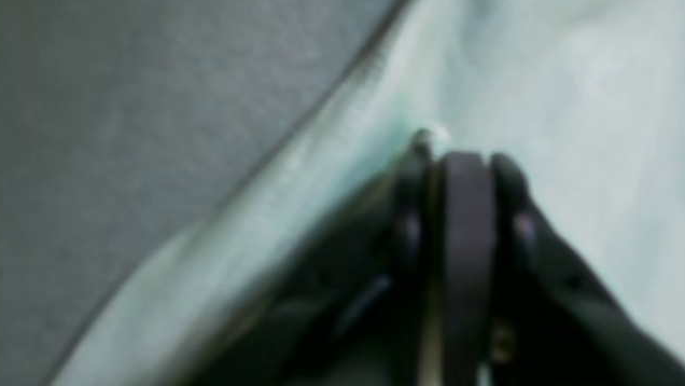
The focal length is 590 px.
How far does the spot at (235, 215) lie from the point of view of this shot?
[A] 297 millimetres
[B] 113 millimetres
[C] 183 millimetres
B
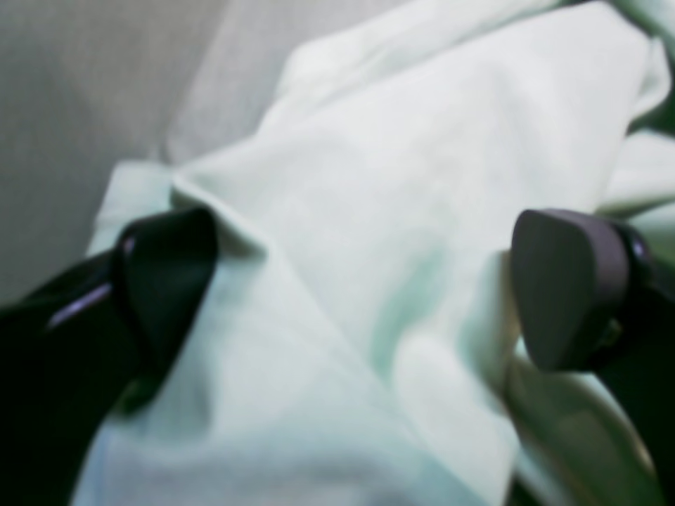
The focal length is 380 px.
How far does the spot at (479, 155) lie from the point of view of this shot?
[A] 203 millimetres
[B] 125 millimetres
B
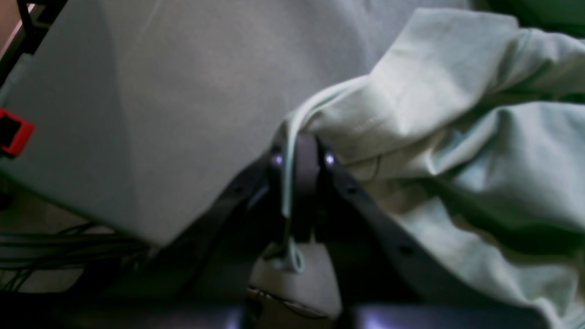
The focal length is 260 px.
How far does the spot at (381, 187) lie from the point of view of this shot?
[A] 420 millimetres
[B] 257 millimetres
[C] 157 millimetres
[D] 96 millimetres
C
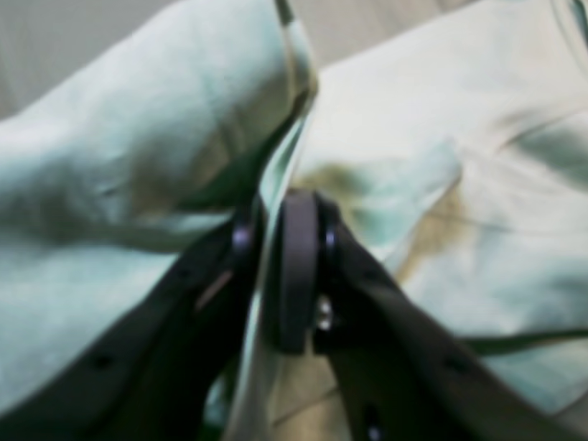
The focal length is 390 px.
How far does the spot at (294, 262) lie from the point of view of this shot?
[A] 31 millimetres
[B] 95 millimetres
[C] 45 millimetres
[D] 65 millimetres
B
